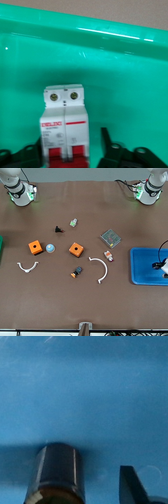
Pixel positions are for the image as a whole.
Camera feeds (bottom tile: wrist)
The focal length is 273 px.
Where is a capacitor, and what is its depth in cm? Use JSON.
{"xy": [56, 487], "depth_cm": 11.9}
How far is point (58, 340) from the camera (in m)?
0.151
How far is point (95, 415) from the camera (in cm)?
16.0
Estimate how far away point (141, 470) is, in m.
0.168
